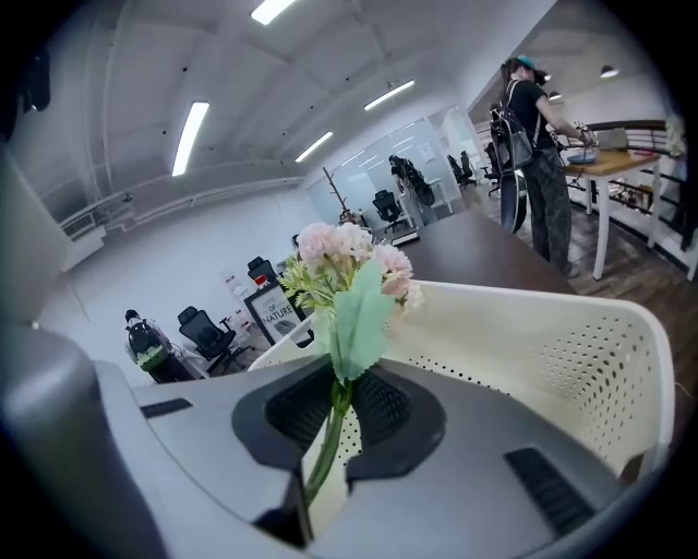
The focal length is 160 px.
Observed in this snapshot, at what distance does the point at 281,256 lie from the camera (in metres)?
4.24

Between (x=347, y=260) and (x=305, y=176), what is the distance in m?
6.11

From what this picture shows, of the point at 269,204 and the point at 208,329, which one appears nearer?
the point at 208,329

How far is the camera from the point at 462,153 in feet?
10.40

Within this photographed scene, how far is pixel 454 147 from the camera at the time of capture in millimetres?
3210

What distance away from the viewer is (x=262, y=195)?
4163 millimetres

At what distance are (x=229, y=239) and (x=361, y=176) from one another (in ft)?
12.82

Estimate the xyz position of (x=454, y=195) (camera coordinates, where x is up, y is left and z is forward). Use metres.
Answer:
(2.116, -2.920, 3.718)

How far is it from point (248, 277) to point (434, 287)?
3.95m

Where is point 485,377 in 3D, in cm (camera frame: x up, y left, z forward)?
(-13.1, -17.9, 15.2)

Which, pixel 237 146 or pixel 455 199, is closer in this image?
pixel 237 146

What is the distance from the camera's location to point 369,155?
4051mm

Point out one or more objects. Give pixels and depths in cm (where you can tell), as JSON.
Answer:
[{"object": "basket wall", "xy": [566, 339]}, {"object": "green stem", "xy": [331, 431]}, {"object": "blooms", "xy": [347, 257], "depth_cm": 13.8}]

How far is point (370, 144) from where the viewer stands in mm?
3890

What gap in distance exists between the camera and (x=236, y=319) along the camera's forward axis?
290.2cm

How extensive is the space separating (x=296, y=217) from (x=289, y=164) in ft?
5.63

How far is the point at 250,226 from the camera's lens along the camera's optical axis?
371.9cm

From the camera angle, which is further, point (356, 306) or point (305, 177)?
point (305, 177)
